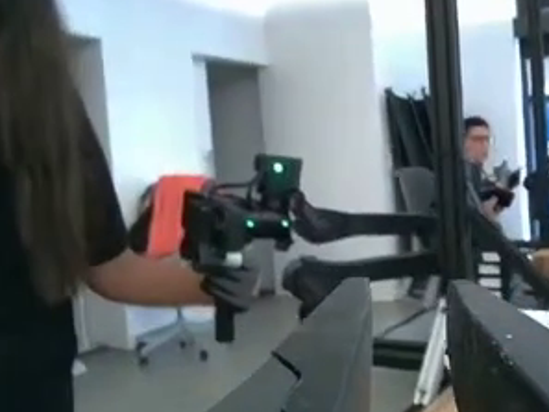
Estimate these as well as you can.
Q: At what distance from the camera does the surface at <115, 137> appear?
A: Maybe 4590 millimeters.
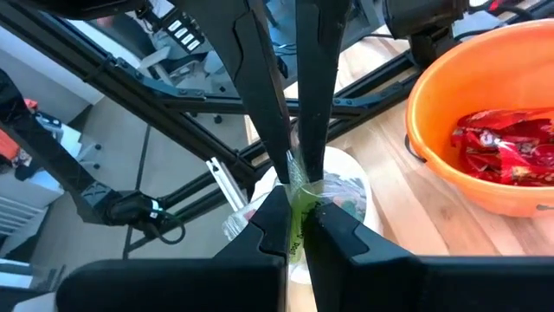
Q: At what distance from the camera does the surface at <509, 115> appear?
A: Maybe 264 millimeters.
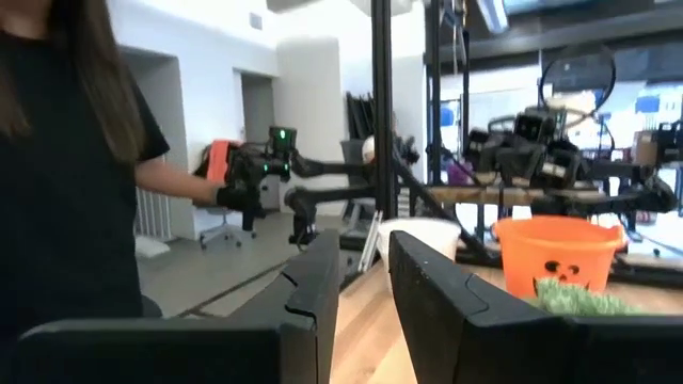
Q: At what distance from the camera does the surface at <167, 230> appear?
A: Maybe 4802 millimeters.
